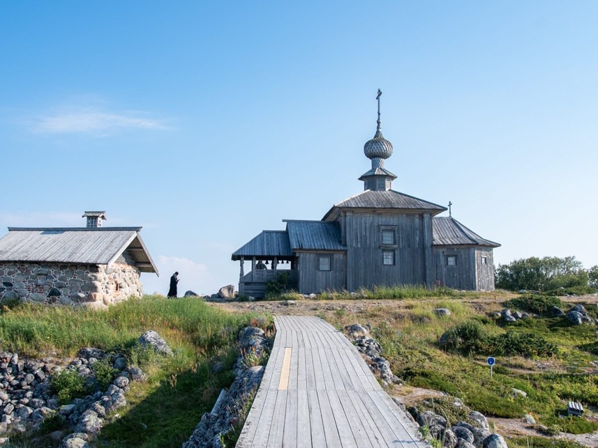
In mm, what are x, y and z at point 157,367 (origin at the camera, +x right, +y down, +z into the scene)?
(-3587, 3643, 13760)

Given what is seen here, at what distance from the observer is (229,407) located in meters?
8.61

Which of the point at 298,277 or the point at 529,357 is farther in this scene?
the point at 298,277

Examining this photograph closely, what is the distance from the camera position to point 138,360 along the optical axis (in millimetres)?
14012

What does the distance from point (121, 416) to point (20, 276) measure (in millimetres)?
10991

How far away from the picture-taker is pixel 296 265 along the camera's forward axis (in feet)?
103

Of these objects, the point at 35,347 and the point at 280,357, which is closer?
the point at 280,357

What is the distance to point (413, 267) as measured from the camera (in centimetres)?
3166

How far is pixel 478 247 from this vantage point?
32443mm

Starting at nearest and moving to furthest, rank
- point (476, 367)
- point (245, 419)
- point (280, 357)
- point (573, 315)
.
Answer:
point (245, 419)
point (280, 357)
point (476, 367)
point (573, 315)

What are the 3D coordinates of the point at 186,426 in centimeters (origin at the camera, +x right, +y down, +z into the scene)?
(-215, 389, 1046)

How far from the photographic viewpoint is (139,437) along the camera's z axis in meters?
10.5

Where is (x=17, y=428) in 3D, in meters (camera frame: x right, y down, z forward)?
(-6.20, 4.51, 11.74)

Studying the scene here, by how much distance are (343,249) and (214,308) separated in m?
11.4

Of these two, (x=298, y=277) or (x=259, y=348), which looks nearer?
(x=259, y=348)

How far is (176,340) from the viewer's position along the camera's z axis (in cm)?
1606

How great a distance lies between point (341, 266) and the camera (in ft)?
101

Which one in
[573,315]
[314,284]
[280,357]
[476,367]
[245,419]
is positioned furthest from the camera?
[314,284]

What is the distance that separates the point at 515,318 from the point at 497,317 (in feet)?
2.02

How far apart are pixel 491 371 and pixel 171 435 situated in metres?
7.45

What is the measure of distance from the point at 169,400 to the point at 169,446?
2.33 metres

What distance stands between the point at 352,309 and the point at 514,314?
20.5ft

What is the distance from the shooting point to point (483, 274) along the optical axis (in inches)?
1284
